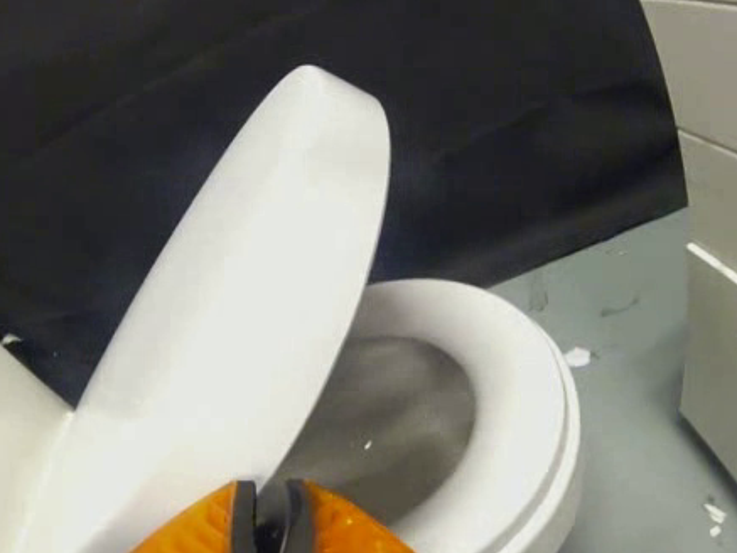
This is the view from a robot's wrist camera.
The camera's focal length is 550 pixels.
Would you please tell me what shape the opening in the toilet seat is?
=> The opening in the seat is oval.
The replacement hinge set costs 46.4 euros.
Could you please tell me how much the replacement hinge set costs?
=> The replacement hinge set costs 46.4 euros.
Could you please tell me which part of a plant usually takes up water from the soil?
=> The roots usually take up water from the soil.
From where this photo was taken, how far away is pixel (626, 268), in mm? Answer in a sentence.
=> I'd say 923 mm.
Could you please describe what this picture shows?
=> A white toilet with its lid up stands on a floor in front of a black sheet-like backdrop, with the orange and black tips of a gripper at the bottom edge.
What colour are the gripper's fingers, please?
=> Orange and black
